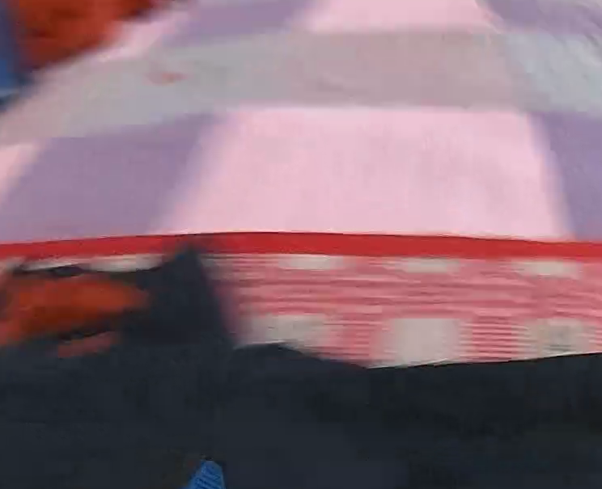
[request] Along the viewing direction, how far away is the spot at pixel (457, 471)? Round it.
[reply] roughly 18 cm
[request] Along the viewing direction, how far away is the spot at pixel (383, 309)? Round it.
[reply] roughly 29 cm
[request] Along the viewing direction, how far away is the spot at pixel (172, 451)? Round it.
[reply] roughly 20 cm
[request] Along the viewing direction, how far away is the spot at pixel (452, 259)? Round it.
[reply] roughly 32 cm
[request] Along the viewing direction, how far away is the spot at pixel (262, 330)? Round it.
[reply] roughly 30 cm
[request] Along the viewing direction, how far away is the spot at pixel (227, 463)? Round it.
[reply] roughly 20 cm
